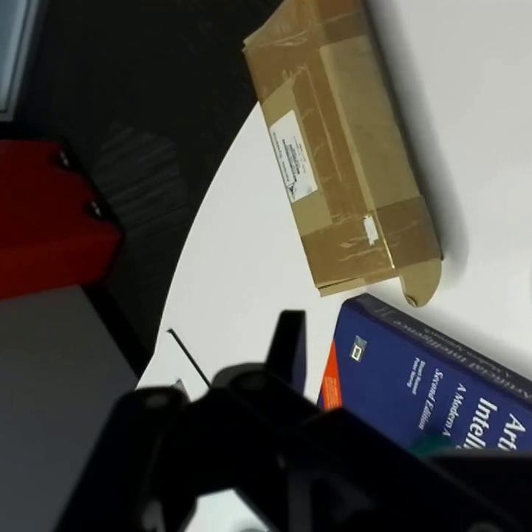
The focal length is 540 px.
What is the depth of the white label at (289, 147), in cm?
50.7
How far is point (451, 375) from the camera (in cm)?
46.5
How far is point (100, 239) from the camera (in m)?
2.190
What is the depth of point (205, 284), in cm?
72.2
